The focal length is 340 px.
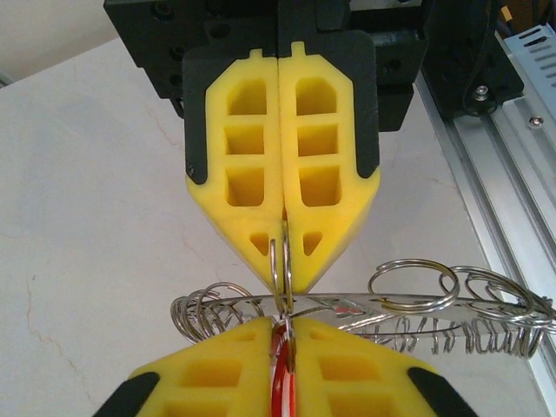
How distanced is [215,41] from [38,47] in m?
0.741

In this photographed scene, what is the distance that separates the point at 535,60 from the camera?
311 mm

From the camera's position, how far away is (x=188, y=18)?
0.334 feet

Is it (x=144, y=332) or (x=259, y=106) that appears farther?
(x=144, y=332)

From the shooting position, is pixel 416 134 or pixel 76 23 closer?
pixel 416 134

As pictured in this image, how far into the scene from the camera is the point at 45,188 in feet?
1.541

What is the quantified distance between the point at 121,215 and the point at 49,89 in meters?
0.342

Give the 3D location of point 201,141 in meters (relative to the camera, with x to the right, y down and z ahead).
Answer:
(-0.021, -0.018, 0.092)

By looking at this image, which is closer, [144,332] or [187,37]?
[187,37]

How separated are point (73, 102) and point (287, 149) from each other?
1.880 feet

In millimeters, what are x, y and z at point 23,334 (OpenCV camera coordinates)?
(-284, 141, 377)

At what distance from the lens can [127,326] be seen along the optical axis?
337 millimetres

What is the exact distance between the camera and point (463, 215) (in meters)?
0.277

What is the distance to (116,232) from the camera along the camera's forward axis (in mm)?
393

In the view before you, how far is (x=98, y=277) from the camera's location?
375 millimetres

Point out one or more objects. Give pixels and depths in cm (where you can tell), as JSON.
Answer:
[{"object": "table", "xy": [105, 218], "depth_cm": 40.8}, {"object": "keyring", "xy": [486, 302]}, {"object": "red key", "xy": [278, 382]}, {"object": "small ring", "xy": [274, 265]}, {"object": "metal rail", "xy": [512, 174], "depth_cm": 27.8}]

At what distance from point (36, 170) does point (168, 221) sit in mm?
271

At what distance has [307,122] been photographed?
90 mm
